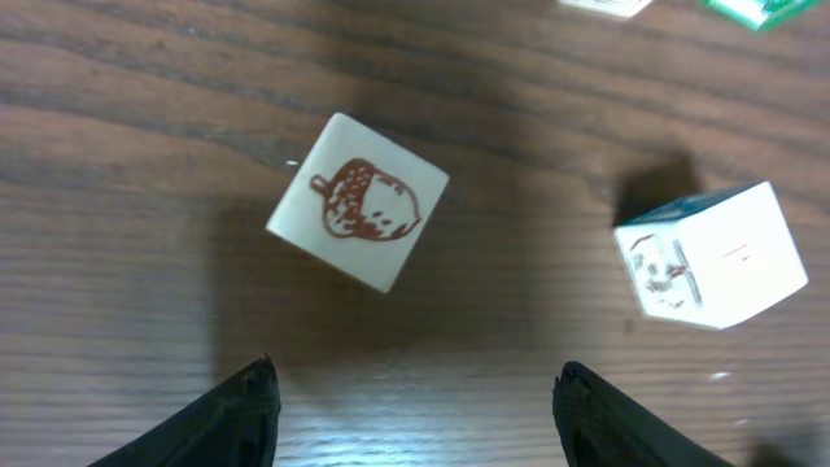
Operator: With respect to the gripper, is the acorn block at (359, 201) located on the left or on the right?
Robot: From what I can see, left.
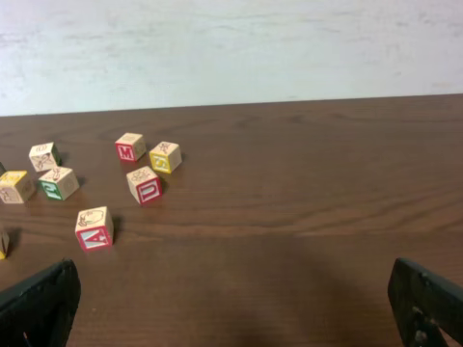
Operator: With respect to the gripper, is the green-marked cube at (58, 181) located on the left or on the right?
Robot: From what I can see, left.
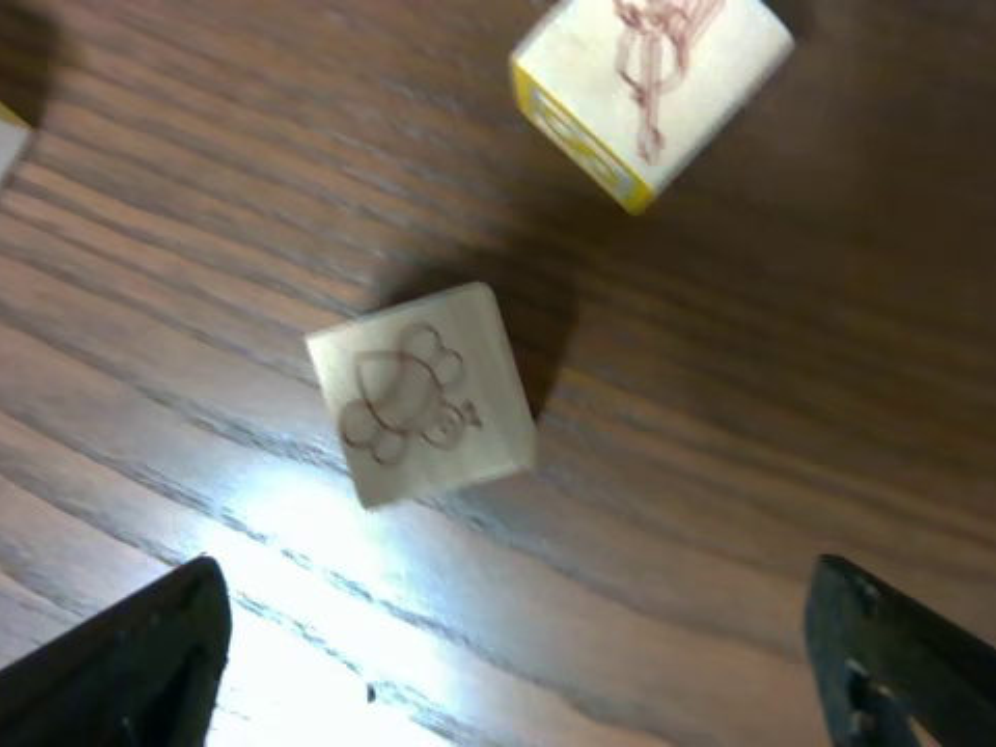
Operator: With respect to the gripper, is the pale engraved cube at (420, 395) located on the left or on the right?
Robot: From what I can see, left.
